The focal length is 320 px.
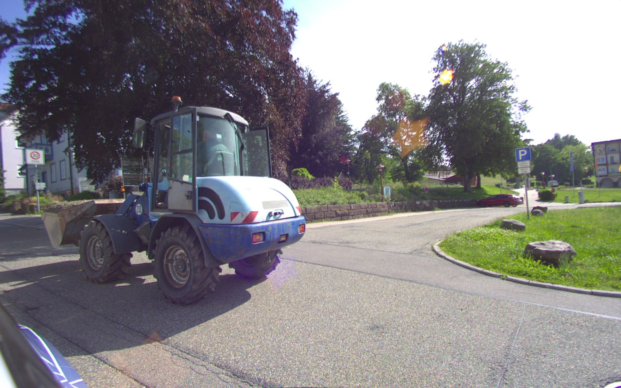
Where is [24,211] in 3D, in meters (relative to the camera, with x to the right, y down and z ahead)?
(-16.79, 1.09, 19.27)

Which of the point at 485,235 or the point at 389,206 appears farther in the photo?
the point at 389,206

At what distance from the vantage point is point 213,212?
13.3ft

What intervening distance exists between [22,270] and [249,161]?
5.45 metres

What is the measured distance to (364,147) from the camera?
70.6 meters

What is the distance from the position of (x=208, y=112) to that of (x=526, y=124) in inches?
1930

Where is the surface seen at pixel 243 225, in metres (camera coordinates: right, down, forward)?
(-0.74, 0.37, 3.81)

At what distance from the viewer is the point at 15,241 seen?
994cm

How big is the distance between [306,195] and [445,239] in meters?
5.75

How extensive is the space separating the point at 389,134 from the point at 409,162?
13405 mm

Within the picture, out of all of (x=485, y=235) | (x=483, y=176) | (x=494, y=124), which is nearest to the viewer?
(x=485, y=235)

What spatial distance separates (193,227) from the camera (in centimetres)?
460

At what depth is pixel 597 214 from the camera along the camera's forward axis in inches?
537

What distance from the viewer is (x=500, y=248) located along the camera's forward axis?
22.9 feet

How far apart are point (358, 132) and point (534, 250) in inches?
2630

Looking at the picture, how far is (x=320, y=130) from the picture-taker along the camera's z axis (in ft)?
199

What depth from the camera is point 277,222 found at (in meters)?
4.04

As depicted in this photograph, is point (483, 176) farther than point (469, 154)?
Yes

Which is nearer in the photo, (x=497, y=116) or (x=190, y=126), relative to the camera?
(x=190, y=126)

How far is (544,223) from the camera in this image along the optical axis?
36.4ft

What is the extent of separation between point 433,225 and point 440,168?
29594 mm

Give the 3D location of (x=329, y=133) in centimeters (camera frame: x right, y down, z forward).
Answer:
(433, -1046, 5823)

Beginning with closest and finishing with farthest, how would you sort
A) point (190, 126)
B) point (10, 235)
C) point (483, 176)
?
point (190, 126), point (10, 235), point (483, 176)
